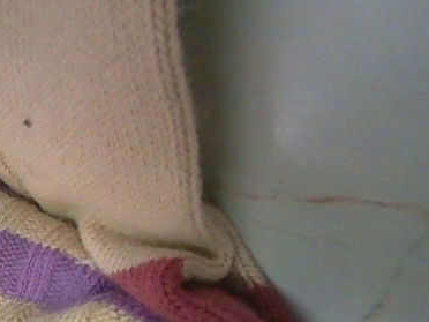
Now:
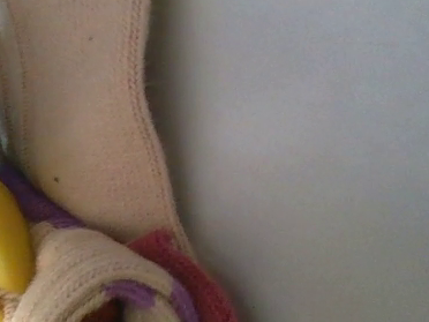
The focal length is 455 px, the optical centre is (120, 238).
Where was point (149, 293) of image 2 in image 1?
moved
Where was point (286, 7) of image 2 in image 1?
out of view
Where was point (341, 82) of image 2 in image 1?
out of view
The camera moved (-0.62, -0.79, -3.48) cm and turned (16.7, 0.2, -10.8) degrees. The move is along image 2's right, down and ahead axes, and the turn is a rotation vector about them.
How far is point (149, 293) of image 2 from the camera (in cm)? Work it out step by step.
Match in image 1: it moved, so can't triangulate
Depth ≈ 9.0 cm
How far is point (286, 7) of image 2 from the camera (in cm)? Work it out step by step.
Match in image 1: out of view, so can't triangulate
Depth ≈ 7.8 cm
